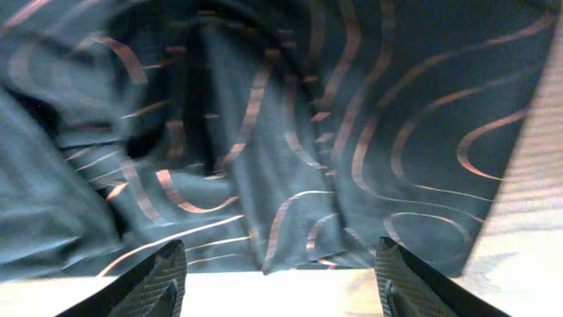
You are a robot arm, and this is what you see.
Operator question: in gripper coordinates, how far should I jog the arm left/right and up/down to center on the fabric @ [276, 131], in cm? You'd move 0.1 cm left and 2.5 cm up.
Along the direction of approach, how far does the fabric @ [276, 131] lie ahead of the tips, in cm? 6.0 cm more.
